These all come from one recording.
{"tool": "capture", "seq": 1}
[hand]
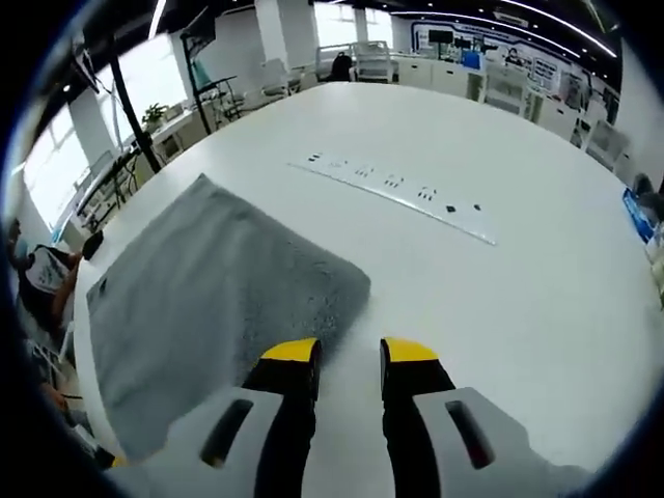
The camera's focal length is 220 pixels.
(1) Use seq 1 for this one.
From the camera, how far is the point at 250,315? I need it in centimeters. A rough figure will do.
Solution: roughly 16 centimeters
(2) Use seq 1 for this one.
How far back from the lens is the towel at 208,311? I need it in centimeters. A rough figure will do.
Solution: roughly 16 centimeters
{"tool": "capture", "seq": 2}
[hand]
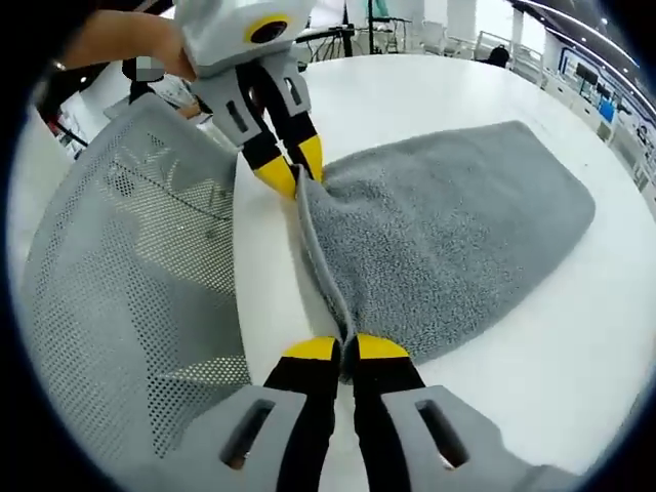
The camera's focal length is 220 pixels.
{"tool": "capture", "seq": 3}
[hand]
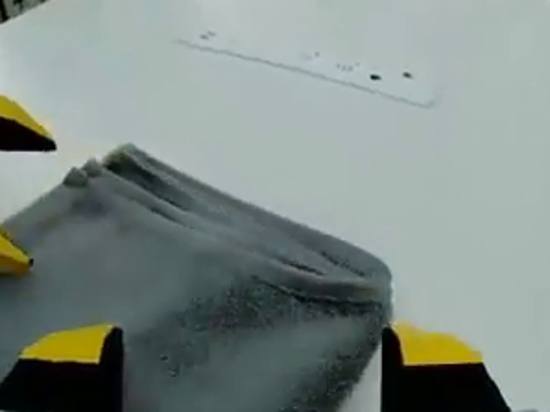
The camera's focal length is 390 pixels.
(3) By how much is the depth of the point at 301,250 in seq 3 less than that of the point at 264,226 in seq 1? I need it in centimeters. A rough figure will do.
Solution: 3 centimeters
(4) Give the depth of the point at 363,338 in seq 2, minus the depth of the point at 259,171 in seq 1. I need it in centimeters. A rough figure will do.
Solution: -20 centimeters
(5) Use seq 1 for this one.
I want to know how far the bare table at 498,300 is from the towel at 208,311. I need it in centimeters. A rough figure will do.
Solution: roughly 25 centimeters
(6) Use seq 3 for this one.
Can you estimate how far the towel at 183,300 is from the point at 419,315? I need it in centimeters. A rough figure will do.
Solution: roughly 12 centimeters
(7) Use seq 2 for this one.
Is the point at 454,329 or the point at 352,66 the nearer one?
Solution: the point at 454,329
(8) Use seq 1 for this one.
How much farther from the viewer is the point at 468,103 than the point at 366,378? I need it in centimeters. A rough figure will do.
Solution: roughly 37 centimeters
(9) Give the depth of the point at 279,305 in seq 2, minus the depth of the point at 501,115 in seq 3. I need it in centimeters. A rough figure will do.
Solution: -15 centimeters
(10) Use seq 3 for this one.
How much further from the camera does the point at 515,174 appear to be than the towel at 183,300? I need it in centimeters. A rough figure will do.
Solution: roughly 9 centimeters
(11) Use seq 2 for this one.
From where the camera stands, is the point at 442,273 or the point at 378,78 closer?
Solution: the point at 442,273
